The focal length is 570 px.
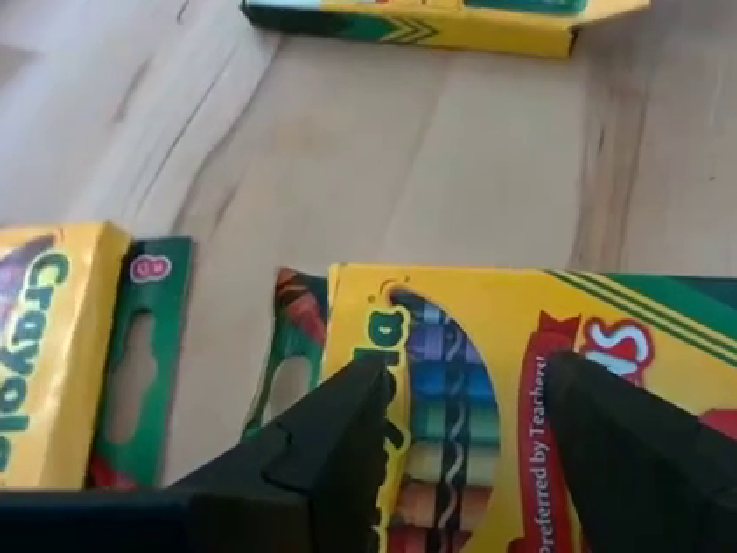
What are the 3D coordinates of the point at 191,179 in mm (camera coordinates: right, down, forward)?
(-48, -26, 158)

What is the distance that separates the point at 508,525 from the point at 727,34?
0.453 feet

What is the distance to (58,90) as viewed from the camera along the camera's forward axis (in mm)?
184

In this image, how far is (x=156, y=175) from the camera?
16.1 cm

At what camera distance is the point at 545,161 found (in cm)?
13.8

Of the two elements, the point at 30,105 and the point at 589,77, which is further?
the point at 30,105

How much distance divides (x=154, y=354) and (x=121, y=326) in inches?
0.48

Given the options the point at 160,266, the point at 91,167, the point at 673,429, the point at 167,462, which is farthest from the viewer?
the point at 91,167

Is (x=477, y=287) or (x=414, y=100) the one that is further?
(x=414, y=100)

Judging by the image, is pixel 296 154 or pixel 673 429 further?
pixel 296 154

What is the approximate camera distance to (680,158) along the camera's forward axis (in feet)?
0.430

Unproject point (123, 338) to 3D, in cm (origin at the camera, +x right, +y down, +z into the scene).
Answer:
(-5.8, 1.5, 14.1)

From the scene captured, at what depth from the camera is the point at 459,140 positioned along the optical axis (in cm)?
14.6

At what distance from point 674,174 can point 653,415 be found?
0.079m

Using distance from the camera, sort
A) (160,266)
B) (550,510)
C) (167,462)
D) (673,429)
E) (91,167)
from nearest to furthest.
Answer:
1. (673,429)
2. (550,510)
3. (167,462)
4. (160,266)
5. (91,167)

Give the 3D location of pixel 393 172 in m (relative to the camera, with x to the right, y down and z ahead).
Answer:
(0.007, -0.027, 0.146)

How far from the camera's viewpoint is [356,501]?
0.266 feet

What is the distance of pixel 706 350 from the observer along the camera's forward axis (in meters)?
0.103

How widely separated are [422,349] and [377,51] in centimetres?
9.5

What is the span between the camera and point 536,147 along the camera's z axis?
0.141 m

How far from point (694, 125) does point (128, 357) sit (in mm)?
149

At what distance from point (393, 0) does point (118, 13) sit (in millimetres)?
97

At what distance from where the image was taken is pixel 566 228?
0.426 ft
